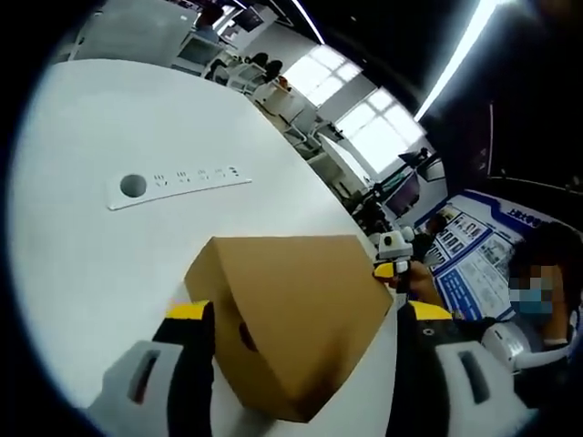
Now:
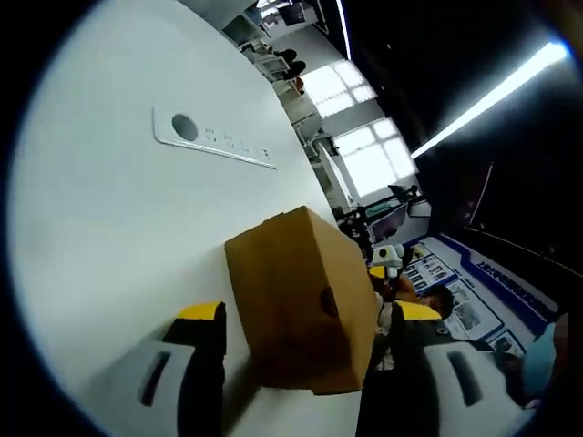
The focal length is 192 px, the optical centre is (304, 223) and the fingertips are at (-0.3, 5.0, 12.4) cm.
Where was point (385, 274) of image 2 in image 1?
[394, 271]
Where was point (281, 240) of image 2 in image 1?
[233, 264]
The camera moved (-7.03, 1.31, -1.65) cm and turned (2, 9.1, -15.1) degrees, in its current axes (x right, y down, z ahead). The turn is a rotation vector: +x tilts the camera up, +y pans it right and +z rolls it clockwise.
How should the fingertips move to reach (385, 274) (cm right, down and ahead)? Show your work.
In image 1: (394, 271)
Lens distortion: small
Without the rotation = (394, 271) rotated by (-2, -9.1, 15.1) degrees = (345, 292)
Parallax in x = 345 - 385 = -40 px
Pixels from centre = 345 - 304 = 41 px
Depth = (focal length * move right - pixels from centre * move ahead) / parallax = (192 * (-7.03) - 41 * (-1.65)) / (-40) = (-1349.76 - (-67.65)) / (-40) = -1282.11 / (-40) = 32.1 cm
Right of the camera: about 14.9 cm
Down from the camera: about 9.3 cm
From the fingertips = (right, down, depth) - fingertips = (14.9, 9.3, 32.1) - (-0.3, 5.0, 12.4) = (15.2, 4.3, 19.7) cm
Between the fingers? no
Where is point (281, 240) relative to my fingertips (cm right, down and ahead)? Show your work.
In image 1: (233, 264)
Lens distortion: small
Without the rotation = (233, 264) rotated by (-2, -9.1, 15.1) degrees = (185, 249)
Parallax in x = 185 - 281 = -96 px
Pixels from centre = 185 - 304 = -119 px
Depth = (focal length * move right - pixels from centre * move ahead) / parallax = (192 * (-7.03) - (-119) * (-1.65)) / (-96) = (-1349.76 - 196.35) / (-96) = -1546.11 / (-96) = 16.1 cm
Right of the camera = (x - centre x) * depth / focal length = (281 - 304) * 16.1 / 192 = -1.9 cm
Down from the camera = (y - centre y) * depth / focal length = (240 - 223) * 16.1 / 192 = 1.4 cm
From the fingertips = (right, down, depth) - fingertips = (-1.9, 1.4, 16.1) - (-0.3, 5.0, 12.4) = (-1.6, -3.6, 3.7) cm
Between the fingers? no
